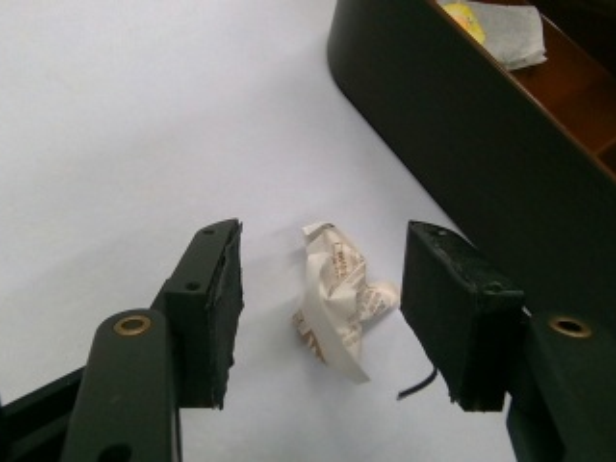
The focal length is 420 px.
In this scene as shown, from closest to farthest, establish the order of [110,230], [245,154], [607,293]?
[607,293] < [110,230] < [245,154]

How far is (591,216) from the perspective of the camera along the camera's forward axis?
11.7 centimetres

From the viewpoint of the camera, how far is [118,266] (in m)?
0.144

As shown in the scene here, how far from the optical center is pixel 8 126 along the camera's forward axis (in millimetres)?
158

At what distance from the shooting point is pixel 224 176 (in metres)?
0.163

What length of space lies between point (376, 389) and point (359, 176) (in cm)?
8.2

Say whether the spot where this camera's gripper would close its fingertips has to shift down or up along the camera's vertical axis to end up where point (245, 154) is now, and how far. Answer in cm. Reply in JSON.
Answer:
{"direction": "up", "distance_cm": 3.8}

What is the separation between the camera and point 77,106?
16.5cm

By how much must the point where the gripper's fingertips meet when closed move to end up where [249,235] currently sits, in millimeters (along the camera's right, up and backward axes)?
(-26, 6, -41)

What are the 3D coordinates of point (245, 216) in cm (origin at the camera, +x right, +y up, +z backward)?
(-2.4, 0.5, -15.8)

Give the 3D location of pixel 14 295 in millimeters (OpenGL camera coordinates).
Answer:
(-99, -22, -135)

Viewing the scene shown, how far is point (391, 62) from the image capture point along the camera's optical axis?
0.153 meters

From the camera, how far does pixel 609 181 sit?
0.109 m

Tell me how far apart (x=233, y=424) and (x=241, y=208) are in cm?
7.5

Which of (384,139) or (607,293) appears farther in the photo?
(384,139)

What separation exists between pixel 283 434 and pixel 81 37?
18.2 centimetres

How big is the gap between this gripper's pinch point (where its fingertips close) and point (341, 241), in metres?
0.026

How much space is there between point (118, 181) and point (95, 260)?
3.2 cm

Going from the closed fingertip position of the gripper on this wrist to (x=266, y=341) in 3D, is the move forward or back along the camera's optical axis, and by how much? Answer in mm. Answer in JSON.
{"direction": "forward", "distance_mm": 28}

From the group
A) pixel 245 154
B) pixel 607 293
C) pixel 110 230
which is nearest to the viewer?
pixel 607 293

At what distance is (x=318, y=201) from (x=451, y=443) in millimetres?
96

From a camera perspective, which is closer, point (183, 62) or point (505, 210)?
point (505, 210)

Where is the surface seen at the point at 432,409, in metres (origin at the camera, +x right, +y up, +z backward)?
(0.041, -0.060, -0.141)

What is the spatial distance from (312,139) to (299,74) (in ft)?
0.115

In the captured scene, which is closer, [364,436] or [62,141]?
[364,436]

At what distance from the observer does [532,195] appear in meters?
0.130

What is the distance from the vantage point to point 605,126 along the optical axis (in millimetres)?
198
